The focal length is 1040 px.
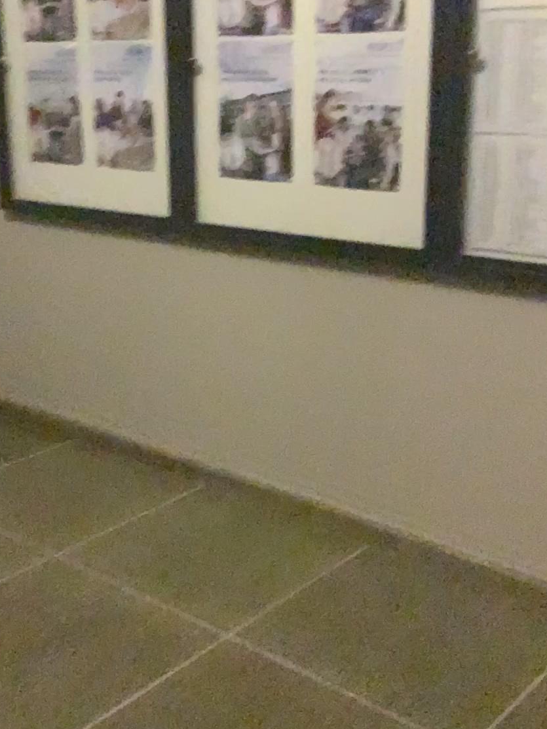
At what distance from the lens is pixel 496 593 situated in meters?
2.87

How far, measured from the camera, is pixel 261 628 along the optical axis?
2.69 metres

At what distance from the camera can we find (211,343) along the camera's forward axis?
3.51 meters

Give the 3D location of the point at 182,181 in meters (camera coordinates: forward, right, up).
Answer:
(3.43, -0.30, 0.61)

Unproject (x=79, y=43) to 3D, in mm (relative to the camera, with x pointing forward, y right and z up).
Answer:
(3591, -685, 1132)

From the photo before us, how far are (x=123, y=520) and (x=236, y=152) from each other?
3.96ft

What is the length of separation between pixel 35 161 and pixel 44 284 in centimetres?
48

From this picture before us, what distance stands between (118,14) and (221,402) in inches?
53.5

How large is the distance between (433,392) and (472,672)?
0.79 meters

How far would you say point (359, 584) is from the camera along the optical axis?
9.54 ft

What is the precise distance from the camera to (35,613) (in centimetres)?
274

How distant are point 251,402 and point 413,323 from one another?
707 millimetres

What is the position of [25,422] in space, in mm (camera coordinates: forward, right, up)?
(4083, -975, -226)

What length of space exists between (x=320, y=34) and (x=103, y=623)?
67.9 inches

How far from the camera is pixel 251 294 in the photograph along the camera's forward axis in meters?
3.35

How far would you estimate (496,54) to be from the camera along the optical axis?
8.55 ft

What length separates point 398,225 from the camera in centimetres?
294

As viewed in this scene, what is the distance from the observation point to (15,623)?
2.69 m
